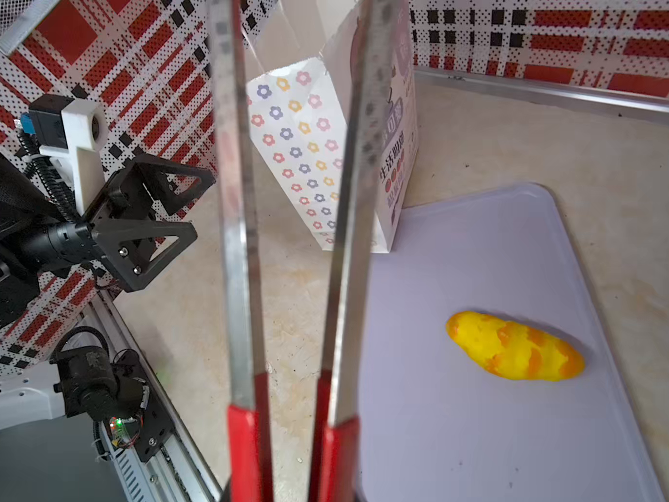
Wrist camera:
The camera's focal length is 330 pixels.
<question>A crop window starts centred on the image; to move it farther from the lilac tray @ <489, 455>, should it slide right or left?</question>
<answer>left</answer>
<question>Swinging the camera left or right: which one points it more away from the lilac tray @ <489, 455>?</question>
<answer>left</answer>
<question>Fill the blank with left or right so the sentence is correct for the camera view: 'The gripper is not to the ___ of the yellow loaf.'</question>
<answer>right</answer>
